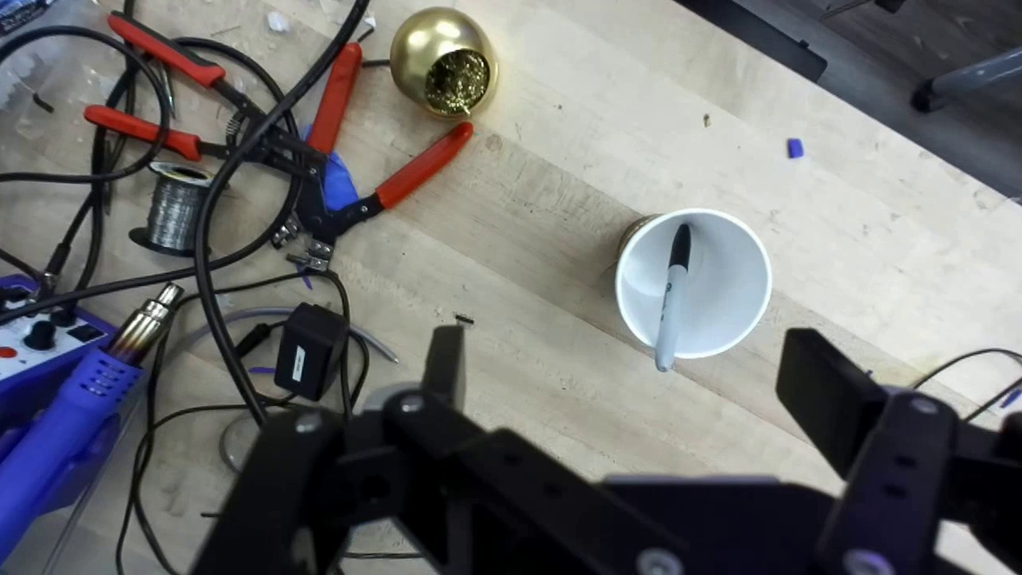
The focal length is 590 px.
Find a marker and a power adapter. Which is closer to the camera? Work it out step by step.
Marker: at (668, 334), depth ≈ 33.9 cm
Power adapter: at (314, 338), depth ≈ 41.8 cm
Compare the depths: 33.9 < 41.8
Closer: marker
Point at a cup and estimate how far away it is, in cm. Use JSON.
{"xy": [725, 296], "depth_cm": 37.9}
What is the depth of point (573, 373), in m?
0.468
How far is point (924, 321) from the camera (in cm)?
44.1
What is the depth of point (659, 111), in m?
0.419
